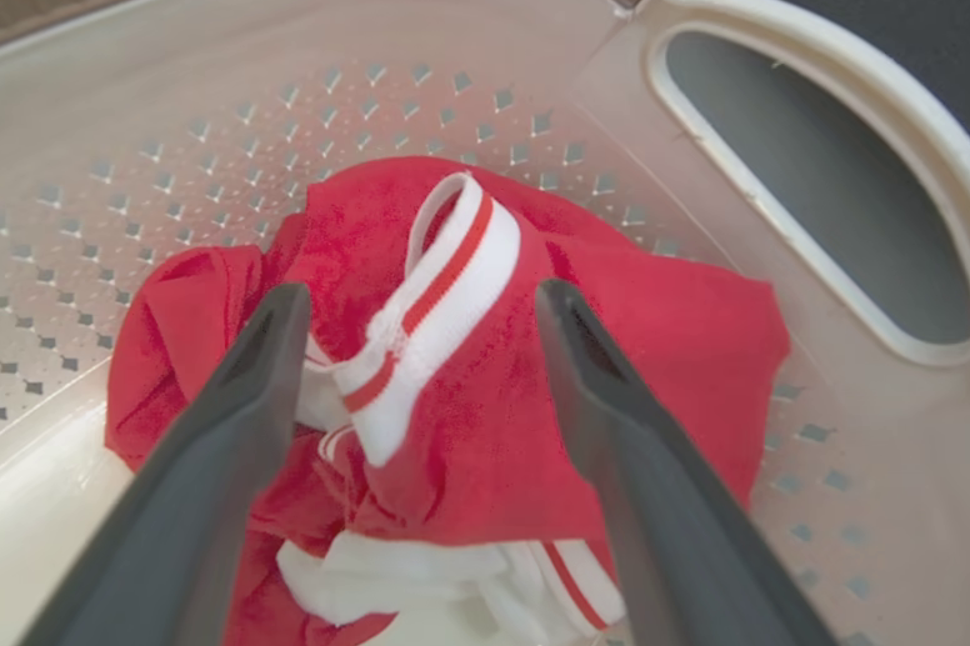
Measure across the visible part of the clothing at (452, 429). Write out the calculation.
Real size ≈ 13.5 cm
Endpoints: (412, 158), (478, 595)
Size in the image = √((478 − 412)² + (595 − 158)²) = 442 px
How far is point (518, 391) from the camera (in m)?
0.128
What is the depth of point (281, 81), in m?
0.162
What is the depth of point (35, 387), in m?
0.191
